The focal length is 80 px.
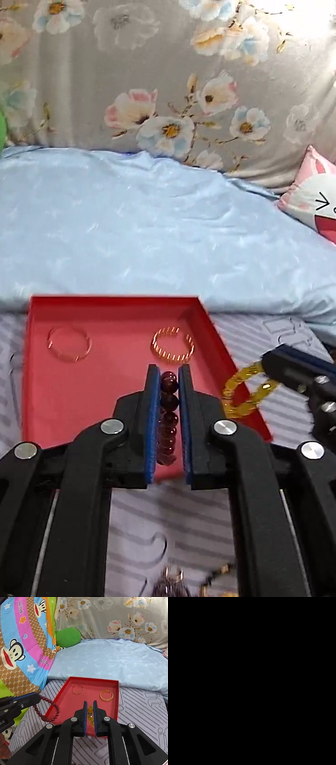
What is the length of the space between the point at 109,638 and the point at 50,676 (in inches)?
34.54

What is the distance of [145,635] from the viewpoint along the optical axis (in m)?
0.664

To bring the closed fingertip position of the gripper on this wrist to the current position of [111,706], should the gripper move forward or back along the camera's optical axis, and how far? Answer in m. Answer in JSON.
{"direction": "forward", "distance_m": 0.162}

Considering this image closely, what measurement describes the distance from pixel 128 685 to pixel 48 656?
2.006 feet

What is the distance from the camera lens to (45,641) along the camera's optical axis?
59.1cm

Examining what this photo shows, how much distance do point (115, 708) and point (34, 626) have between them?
31.68 inches

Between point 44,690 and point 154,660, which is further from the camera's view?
point 154,660

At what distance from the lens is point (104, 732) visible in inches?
2.46

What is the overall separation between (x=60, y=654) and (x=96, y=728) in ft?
2.521

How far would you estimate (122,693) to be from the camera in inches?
12.82

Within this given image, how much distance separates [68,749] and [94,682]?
0.343 m

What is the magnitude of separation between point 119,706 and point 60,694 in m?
0.254

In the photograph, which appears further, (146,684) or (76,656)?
(76,656)

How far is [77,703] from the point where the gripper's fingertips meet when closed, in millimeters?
212

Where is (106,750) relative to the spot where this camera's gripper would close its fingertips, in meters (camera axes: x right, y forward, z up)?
(0.053, 0.039, -0.168)

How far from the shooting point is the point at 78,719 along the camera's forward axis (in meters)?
0.078

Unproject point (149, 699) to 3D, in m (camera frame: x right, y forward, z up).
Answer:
(0.296, 0.268, -0.081)

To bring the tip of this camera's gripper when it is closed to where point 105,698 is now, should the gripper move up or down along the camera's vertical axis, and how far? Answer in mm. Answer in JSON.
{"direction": "down", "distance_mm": 32}

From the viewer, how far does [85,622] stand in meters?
0.826

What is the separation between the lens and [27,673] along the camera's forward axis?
418 mm

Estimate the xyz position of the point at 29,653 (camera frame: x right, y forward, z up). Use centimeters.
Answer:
(-40.3, 46.0, 20.2)

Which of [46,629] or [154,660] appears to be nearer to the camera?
[154,660]

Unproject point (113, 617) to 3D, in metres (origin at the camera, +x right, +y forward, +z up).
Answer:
(0.318, 0.667, 0.757)

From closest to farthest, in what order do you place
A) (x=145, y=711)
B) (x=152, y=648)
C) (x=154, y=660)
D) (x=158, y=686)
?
(x=145, y=711), (x=158, y=686), (x=154, y=660), (x=152, y=648)

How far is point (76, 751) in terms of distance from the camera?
178 millimetres

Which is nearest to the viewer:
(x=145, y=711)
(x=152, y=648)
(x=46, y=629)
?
(x=145, y=711)

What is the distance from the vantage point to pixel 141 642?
769 mm
